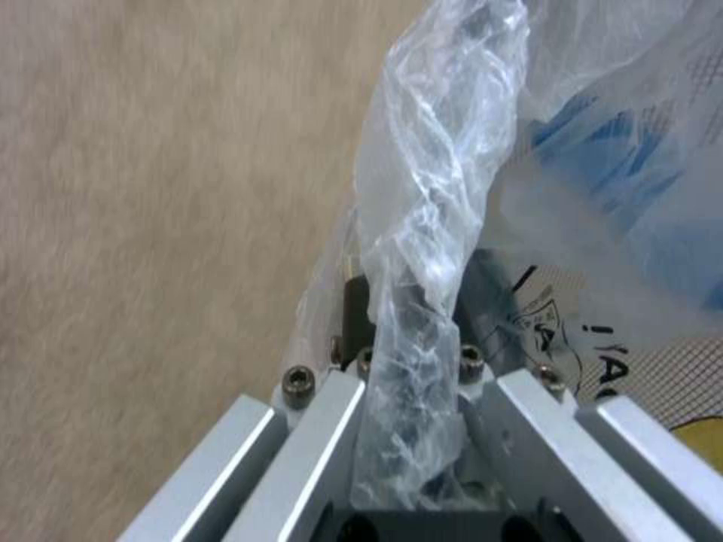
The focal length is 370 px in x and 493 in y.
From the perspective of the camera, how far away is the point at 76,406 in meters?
0.329

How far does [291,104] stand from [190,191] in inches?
6.39

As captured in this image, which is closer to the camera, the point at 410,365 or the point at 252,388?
the point at 410,365

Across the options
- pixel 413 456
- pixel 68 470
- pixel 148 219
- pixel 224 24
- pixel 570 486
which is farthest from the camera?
pixel 224 24

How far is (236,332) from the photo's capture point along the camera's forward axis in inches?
15.32

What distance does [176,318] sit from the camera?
1.231ft

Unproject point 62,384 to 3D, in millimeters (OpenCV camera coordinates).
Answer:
(-273, 75, 330)

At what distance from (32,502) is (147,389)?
103mm

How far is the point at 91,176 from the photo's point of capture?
390 millimetres

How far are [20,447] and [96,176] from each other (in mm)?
207

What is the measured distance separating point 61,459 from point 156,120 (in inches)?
11.15

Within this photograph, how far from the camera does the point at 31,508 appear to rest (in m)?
0.301

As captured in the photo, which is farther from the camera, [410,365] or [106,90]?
[106,90]

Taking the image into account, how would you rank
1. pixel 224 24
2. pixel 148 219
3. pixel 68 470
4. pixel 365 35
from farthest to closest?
pixel 365 35 > pixel 224 24 > pixel 148 219 > pixel 68 470

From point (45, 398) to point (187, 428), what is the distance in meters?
0.122

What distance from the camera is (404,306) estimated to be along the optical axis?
10.5 centimetres

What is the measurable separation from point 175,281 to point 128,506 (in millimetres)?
163

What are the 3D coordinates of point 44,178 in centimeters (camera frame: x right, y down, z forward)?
(-32.9, -7.6, 37.5)

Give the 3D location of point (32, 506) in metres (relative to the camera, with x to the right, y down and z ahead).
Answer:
(-0.274, 0.144, 0.302)

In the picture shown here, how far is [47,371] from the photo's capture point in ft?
1.082

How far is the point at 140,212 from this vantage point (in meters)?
0.395

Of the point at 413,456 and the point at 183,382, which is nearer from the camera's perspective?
the point at 413,456

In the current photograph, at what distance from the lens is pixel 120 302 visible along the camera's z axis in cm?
36.4
